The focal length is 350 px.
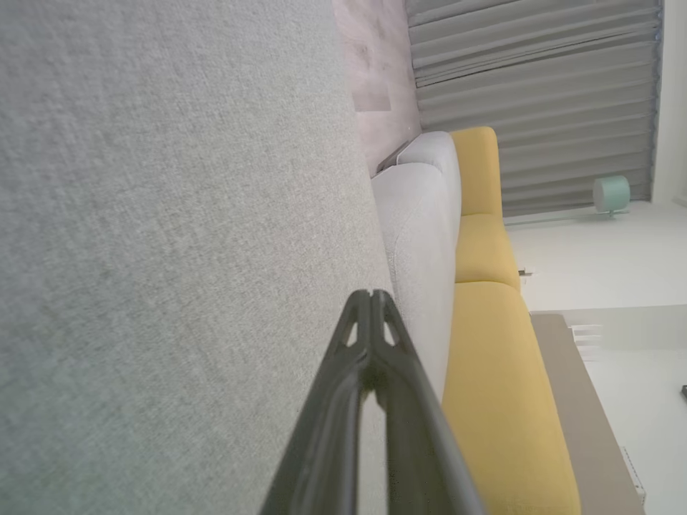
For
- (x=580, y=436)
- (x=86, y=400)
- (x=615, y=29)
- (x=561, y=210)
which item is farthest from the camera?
(x=561, y=210)

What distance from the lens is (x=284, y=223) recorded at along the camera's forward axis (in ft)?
0.722

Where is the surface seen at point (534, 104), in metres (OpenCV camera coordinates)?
(1.730, -1.399, 3.084)

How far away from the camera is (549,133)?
10.270 feet

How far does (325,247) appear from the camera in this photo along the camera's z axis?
26.8 cm

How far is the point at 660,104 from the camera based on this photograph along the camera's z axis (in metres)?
2.741

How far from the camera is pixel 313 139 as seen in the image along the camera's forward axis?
273 mm

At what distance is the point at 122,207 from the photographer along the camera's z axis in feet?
0.426

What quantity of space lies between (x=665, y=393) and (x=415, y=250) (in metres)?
1.625

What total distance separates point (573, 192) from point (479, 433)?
322.2cm

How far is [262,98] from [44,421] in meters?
0.186

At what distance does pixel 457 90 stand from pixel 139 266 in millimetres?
3663

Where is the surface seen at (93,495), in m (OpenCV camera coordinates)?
(-0.082, 0.078, 0.112)

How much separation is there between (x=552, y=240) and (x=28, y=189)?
3.140 metres

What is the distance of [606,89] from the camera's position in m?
2.868

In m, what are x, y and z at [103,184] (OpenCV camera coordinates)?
(-0.082, -0.025, 0.125)

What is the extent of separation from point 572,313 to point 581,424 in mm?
795

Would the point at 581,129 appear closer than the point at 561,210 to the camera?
Yes

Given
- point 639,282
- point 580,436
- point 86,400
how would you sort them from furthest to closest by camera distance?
point 639,282 → point 580,436 → point 86,400

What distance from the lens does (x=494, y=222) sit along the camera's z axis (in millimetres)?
2433

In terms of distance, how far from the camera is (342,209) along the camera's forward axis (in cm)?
31.0

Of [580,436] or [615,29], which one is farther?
[615,29]

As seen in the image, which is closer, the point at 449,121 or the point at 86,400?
the point at 86,400
